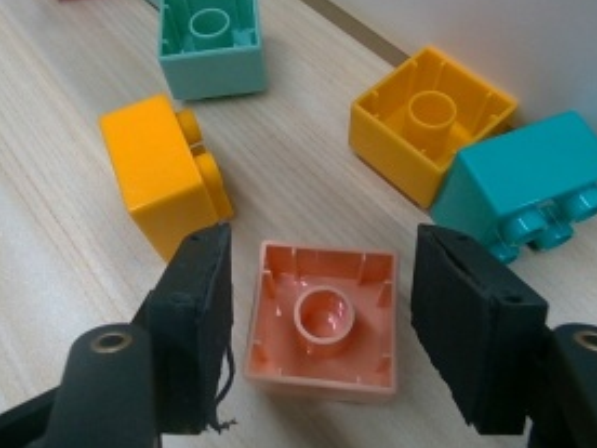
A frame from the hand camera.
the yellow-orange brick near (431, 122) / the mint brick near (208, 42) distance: 7 cm.
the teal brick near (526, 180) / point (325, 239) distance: 5 cm.
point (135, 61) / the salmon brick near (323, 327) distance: 13 cm.
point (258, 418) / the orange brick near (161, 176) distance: 6 cm.
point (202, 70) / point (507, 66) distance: 9 cm.
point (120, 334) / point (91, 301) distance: 7 cm.
